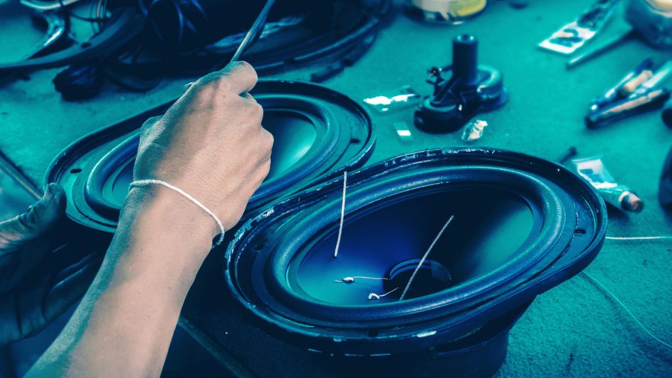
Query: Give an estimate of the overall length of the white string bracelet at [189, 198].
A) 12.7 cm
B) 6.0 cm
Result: B)
